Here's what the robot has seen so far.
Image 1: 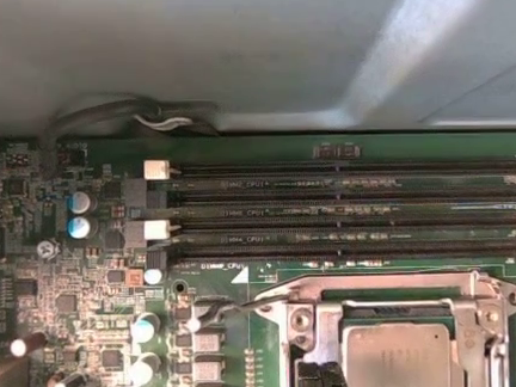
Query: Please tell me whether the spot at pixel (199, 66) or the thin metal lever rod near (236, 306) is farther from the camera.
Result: The thin metal lever rod near (236, 306)
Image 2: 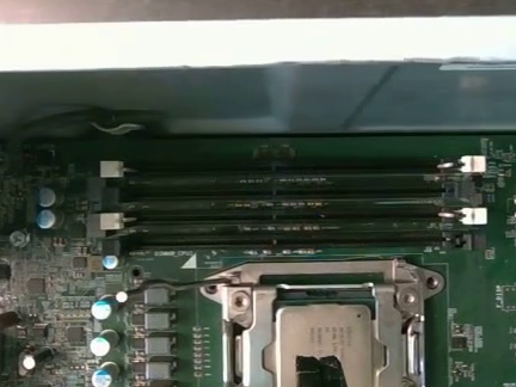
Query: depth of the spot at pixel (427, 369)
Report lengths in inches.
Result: 7.8 in
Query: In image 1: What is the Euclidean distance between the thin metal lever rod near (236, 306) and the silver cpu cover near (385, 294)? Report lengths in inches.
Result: 2.2 in
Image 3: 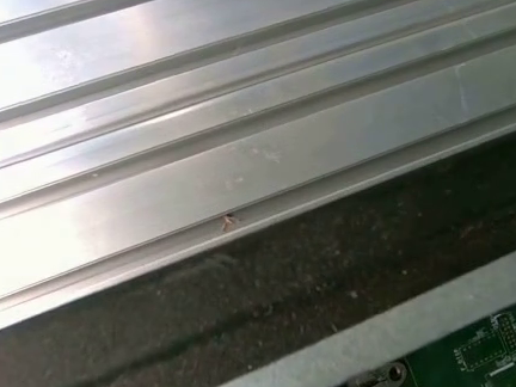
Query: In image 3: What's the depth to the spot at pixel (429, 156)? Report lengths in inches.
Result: 9.3 in
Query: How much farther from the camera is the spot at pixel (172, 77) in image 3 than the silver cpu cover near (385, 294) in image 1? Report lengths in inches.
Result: 2.3 in
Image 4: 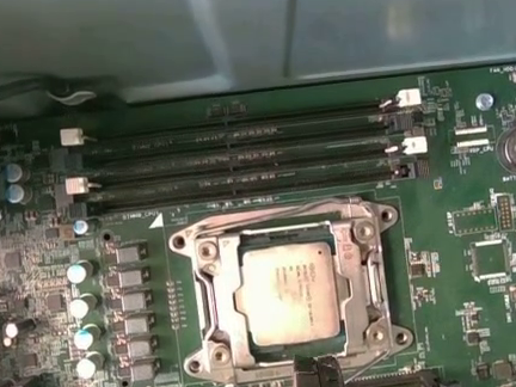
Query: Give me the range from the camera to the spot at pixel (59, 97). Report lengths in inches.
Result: 7.6 in
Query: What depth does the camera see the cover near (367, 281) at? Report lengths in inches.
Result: 8.1 in
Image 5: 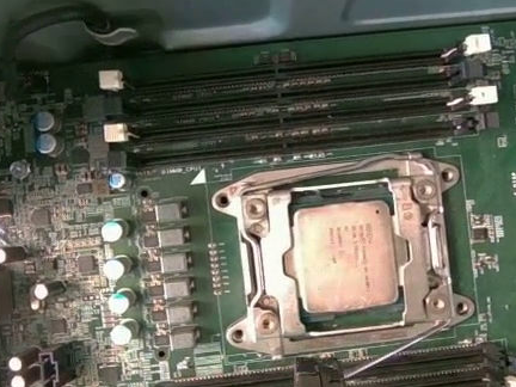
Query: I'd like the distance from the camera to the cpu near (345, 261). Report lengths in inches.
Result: 7.3 in
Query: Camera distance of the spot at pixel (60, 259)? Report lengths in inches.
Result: 7.9 in
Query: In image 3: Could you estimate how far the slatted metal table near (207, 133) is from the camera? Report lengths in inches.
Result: 9.1 in
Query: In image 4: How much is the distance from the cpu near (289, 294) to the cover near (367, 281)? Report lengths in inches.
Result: 1.4 in
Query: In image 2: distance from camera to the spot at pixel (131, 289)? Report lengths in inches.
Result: 8.1 in
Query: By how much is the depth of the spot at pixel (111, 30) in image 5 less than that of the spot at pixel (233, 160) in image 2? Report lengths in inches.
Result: 1.1 in
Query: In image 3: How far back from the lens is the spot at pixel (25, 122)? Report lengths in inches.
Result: 8.9 in
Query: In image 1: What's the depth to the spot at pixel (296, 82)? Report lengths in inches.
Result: 5.0 in
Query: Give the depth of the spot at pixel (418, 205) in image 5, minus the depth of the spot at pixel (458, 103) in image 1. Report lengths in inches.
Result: 2.2 in
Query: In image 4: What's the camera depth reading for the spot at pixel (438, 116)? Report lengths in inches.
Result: 8.4 in
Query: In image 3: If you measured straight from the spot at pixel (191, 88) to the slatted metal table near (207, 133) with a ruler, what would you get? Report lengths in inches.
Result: 0.9 in
